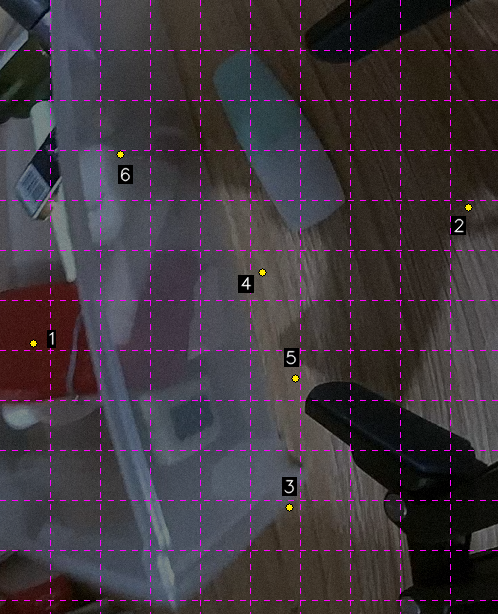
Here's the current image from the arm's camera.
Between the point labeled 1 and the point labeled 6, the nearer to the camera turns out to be the point labeled 6.
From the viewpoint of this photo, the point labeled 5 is 14.3 centimetres away.
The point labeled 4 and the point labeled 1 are 10.4 centimetres apart.
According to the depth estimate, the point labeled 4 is 14.8 centimetres from the camera.
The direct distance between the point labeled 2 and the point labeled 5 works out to 8.1 centimetres.
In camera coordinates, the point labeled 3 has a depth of 14.6 centimetres.
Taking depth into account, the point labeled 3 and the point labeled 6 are 13.9 centimetres apart.
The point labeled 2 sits 11.2 centimetres from the camera.
